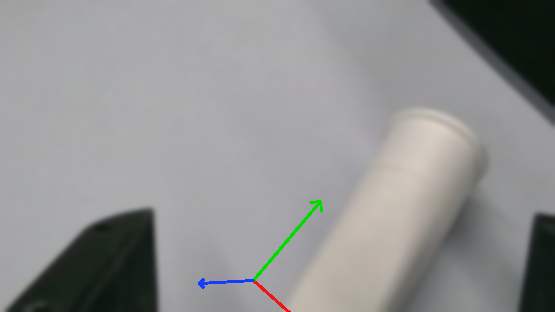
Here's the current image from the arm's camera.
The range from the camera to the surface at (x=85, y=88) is 0.19m.
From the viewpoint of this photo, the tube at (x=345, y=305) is 0.11m away.
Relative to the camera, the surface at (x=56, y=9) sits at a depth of 0.22m.
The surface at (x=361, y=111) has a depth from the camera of 0.17m.
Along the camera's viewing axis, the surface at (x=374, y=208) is 0.12m out.
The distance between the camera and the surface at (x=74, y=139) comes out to 0.18m.
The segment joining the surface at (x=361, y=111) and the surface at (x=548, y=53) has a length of 0.06m.
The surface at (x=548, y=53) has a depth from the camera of 0.18m.
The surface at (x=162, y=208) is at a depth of 0.16m.
